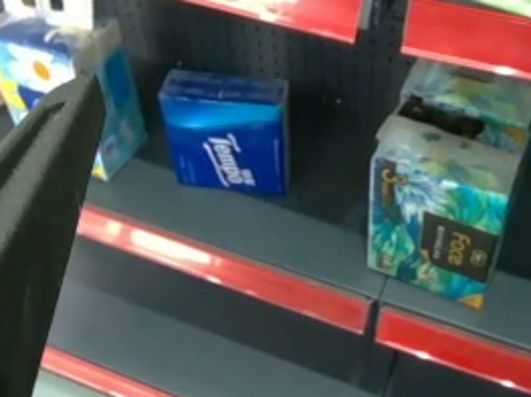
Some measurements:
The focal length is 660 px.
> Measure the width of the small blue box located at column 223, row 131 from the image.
15.2 centimeters
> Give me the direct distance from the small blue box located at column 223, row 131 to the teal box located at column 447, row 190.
30.2 centimeters
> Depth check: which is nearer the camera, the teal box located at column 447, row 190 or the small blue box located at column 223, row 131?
the teal box
